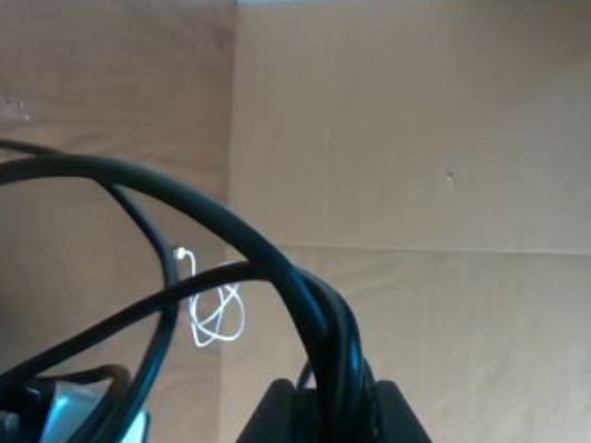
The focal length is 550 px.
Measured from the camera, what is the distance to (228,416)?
0.917 m

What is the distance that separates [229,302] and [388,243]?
0.279 meters

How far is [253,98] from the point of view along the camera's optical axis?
0.914 metres

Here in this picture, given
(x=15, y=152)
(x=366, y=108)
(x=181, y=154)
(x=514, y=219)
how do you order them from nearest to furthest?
(x=15, y=152) → (x=181, y=154) → (x=514, y=219) → (x=366, y=108)

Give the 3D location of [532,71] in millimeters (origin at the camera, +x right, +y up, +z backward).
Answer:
(359, 226, -795)

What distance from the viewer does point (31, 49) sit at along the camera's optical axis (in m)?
0.478

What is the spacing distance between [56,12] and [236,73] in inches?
17.14

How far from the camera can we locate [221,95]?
2.895 feet

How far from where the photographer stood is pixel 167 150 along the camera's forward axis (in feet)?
2.370

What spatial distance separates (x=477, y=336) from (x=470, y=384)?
7.6cm

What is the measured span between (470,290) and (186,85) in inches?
20.26

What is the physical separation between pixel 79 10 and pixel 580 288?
0.740m

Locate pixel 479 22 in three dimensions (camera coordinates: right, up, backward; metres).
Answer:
(0.283, 0.306, -0.816)

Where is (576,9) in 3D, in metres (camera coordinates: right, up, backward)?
(0.420, 0.317, -0.778)

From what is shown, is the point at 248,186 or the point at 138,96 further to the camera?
the point at 248,186

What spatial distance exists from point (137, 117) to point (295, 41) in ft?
1.166

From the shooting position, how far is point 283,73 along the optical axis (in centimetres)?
90.1

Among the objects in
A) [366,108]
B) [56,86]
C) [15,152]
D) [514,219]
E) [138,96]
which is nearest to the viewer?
[15,152]

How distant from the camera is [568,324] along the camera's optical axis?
786mm

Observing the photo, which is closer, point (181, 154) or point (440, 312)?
point (181, 154)

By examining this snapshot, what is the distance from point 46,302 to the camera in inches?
20.06

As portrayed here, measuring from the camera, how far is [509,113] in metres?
0.804

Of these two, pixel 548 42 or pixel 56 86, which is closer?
pixel 56 86
